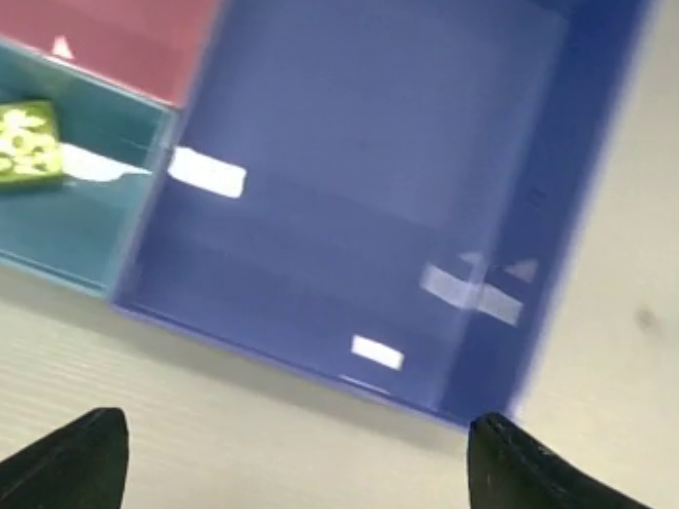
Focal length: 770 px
The depth of pixel 414,69 is 14.9 inches.
Pixel 449,53 is at a depth of 15.1 inches.
A string stretched from pixel 30,453 to pixel 449,53 would measure 12.4 inches.
Pixel 504,334 is at a depth of 13.1 inches.
In this photo, of pixel 356,488 and pixel 30,453, the one closer to the camera is pixel 30,453.
Pixel 465,227 sits 14.9 inches from the camera.
